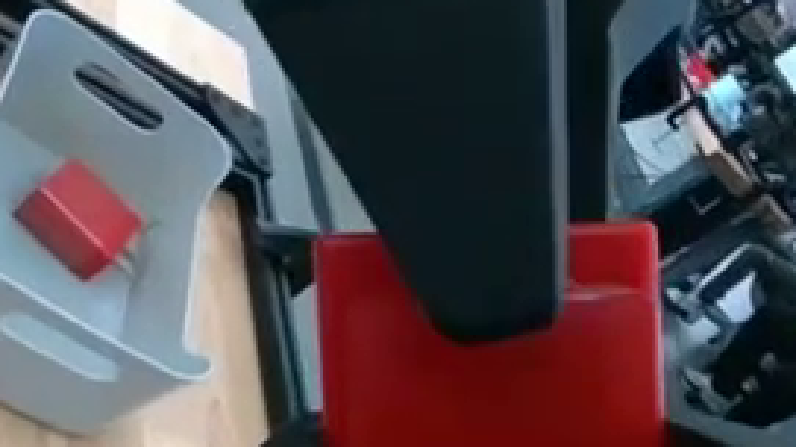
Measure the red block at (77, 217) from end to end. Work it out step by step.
True size ~ 5.6 cm
Edge pixels: (43, 183), (118, 257)
Size in the image = sqrt((118 - 43)**2 + (257 - 183)**2) = 105 px
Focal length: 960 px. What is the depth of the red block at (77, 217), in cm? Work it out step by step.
Depth = focal length * true size / size in the image = 960 * 5.6 / 105 = 51.2 cm
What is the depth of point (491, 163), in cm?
8.6
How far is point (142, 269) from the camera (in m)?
0.563
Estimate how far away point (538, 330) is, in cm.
9.5
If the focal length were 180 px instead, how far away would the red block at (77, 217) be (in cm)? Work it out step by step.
Depth = focal length * true size / size in the image = 180 * 5.6 / 105 = 9.6 cm
